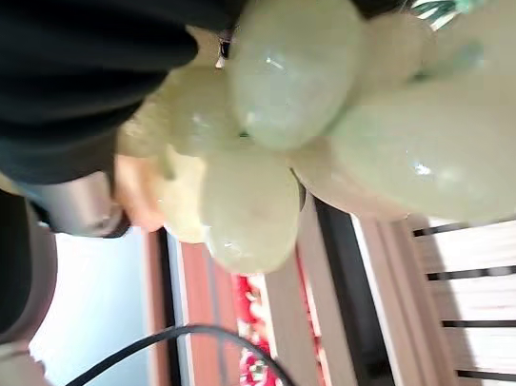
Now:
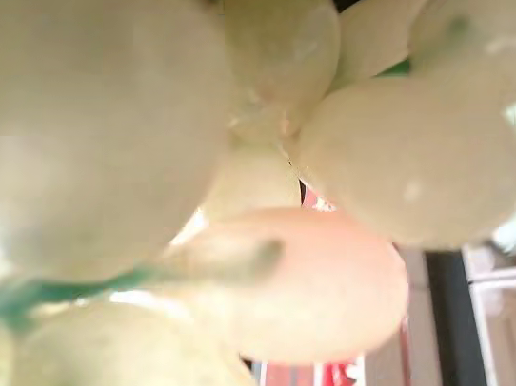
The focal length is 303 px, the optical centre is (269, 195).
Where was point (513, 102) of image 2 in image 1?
moved
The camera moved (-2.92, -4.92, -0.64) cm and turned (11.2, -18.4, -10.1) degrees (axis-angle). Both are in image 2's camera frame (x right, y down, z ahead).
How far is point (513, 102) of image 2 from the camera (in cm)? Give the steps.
In image 1: it moved, so can't triangulate
Depth ≈ 6.3 cm
